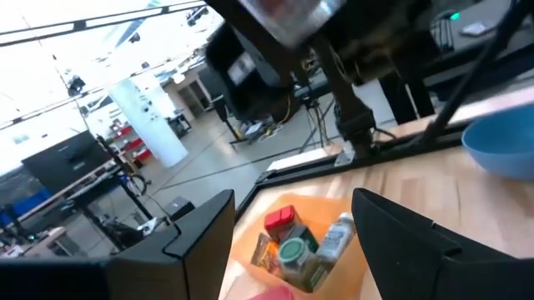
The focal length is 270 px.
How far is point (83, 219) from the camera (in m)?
4.076
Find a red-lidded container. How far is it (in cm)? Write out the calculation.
Position in the image: (282, 219)
Opposite edges: (268, 233), (295, 209)
Size in pixels = √((295 − 268)² + (233 − 209)²) = 36 px
Real size ≈ 7.0 cm
Depth = focal length × real size / size in pixels = 270 × 7.0 / 36 = 52.5 cm
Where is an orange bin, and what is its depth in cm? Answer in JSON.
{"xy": [319, 209], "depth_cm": 56.3}
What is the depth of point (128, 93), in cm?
513.1
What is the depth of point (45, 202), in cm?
379.5
